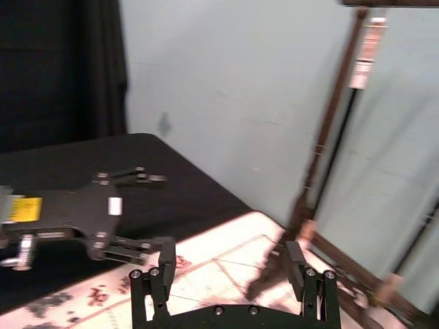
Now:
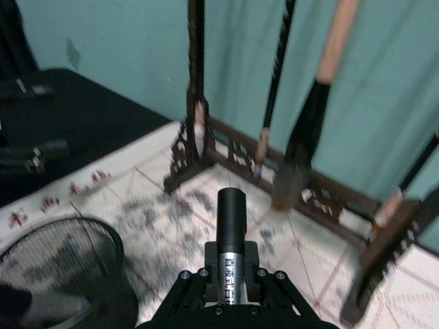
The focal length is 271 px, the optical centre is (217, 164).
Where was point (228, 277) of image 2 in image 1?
out of view
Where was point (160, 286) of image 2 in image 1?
out of view
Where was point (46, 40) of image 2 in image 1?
[143, 109]
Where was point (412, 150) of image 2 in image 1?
out of view
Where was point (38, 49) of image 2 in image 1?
[133, 114]
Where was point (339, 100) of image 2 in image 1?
out of view
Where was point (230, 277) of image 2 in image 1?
out of view
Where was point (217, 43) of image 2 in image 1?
hidden
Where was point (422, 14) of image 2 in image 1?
out of view
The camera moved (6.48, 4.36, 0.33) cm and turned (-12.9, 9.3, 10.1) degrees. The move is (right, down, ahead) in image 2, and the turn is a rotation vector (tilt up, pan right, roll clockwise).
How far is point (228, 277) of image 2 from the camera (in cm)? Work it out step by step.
Match in image 1: out of view, so can't triangulate
Depth ≈ 14.9 cm
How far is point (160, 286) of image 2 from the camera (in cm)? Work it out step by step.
Match in image 1: out of view, so can't triangulate
Depth ≈ 25.8 cm
